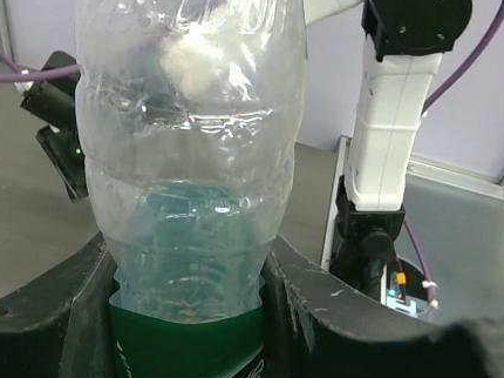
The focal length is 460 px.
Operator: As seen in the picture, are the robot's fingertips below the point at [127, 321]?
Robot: no
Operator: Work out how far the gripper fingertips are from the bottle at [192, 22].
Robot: 7.9 cm
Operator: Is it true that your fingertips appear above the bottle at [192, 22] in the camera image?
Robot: no
